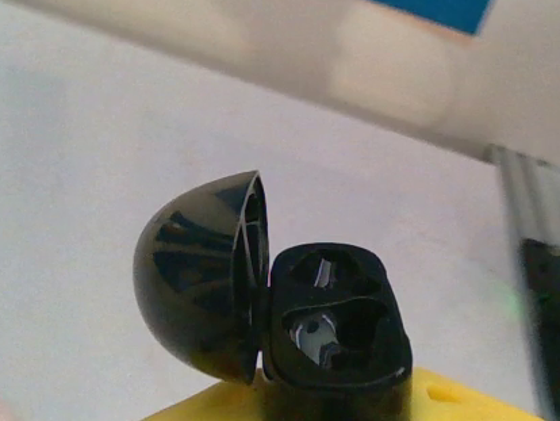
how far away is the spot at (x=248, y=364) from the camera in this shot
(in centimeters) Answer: Depth: 6.8 cm.
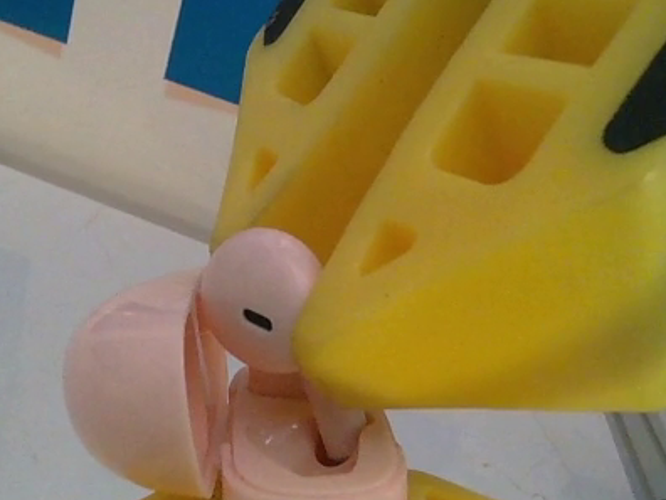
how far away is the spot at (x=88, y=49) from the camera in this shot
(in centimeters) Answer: Depth: 66.9 cm.
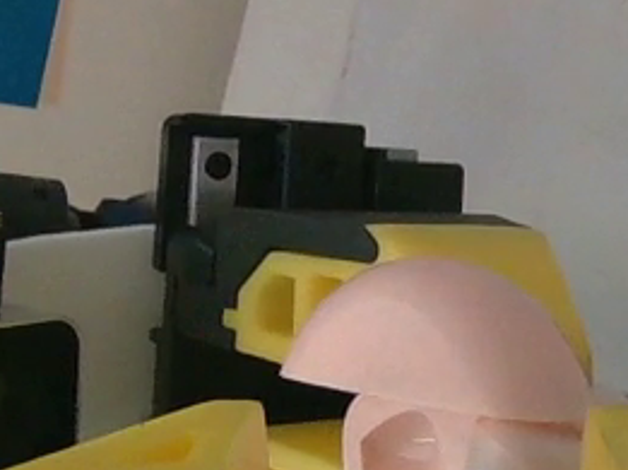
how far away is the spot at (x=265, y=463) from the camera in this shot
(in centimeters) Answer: Depth: 9.8 cm.
